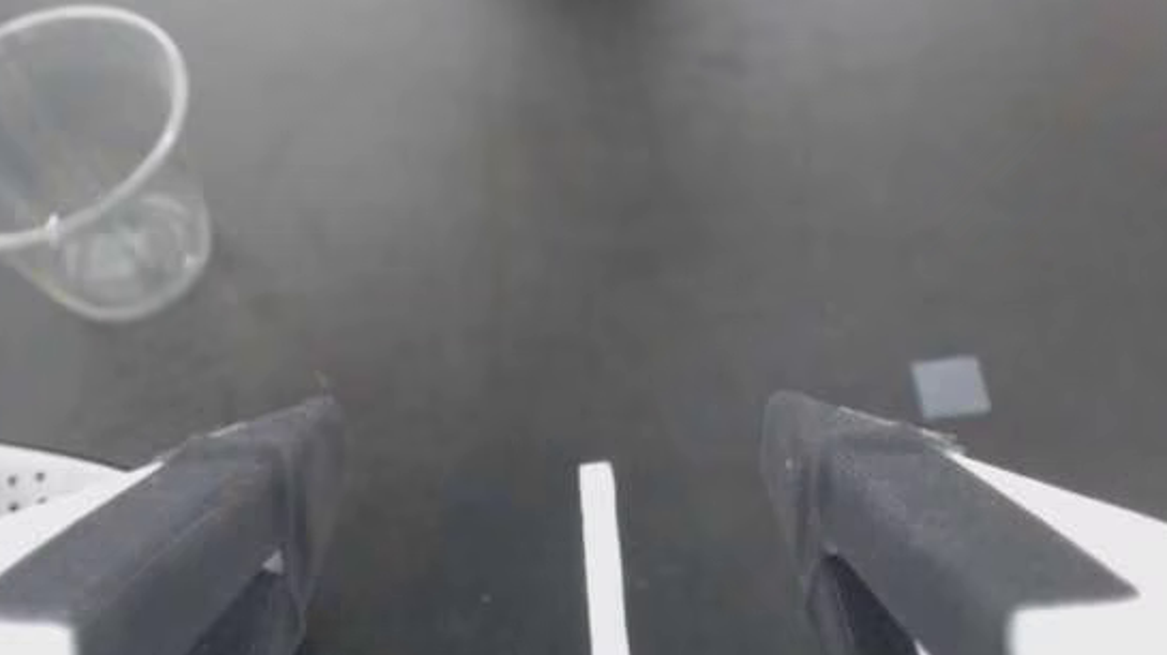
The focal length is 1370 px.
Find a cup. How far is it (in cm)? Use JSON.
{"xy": [52, 157], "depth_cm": 46.5}
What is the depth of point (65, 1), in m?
0.532
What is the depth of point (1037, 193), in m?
0.423
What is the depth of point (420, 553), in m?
0.392
